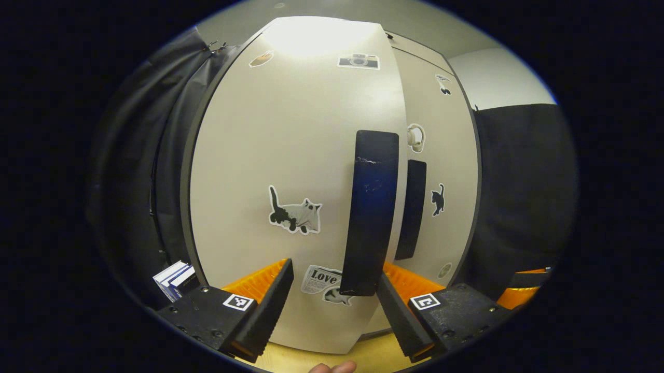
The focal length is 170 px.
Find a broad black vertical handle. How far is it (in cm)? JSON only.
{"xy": [376, 144], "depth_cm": 10.7}
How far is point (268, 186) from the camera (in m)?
0.15
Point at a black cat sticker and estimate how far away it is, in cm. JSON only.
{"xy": [296, 218], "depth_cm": 14.7}
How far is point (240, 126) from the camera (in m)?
0.15
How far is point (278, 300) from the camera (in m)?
0.08
